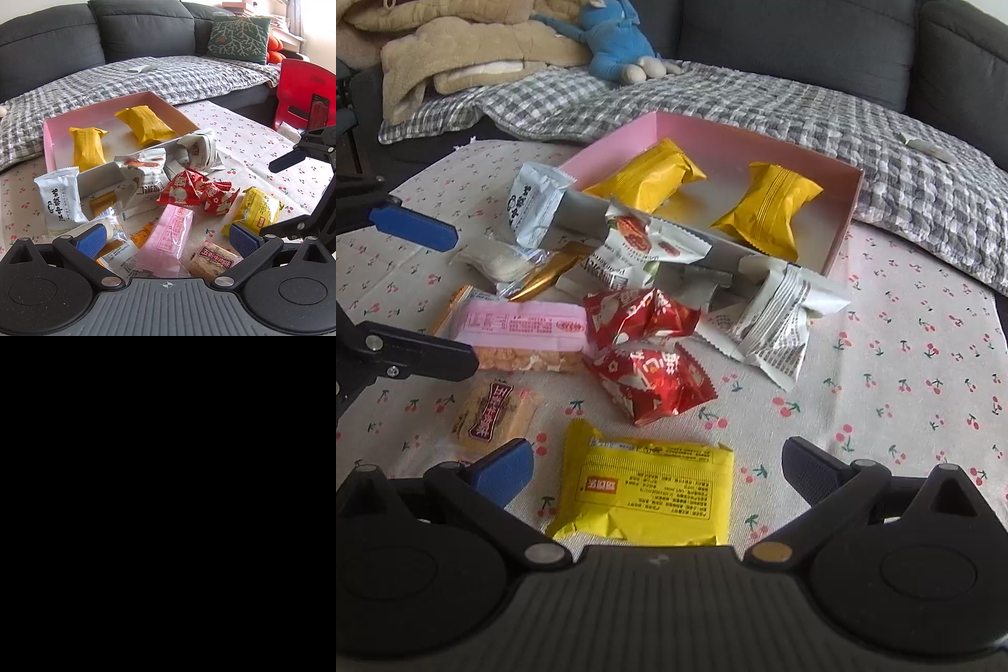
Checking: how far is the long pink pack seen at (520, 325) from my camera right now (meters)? The camera is 0.202 metres from the long pink pack seen at (520, 325).
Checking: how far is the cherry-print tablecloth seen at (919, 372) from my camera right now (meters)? The camera is 0.241 metres from the cherry-print tablecloth seen at (919, 372).
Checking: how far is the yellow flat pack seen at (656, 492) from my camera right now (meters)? The camera is 0.157 metres from the yellow flat pack seen at (656, 492).
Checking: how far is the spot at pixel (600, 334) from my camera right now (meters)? The camera is 0.212 metres from the spot at pixel (600, 334).
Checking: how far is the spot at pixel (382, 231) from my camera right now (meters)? The camera is 0.167 metres from the spot at pixel (382, 231).
